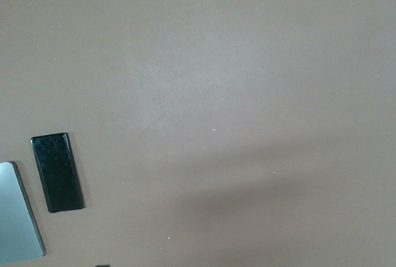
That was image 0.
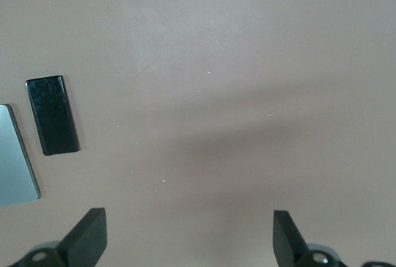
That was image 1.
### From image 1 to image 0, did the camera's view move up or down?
up

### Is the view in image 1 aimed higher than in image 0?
no

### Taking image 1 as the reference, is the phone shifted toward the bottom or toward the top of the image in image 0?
toward the bottom

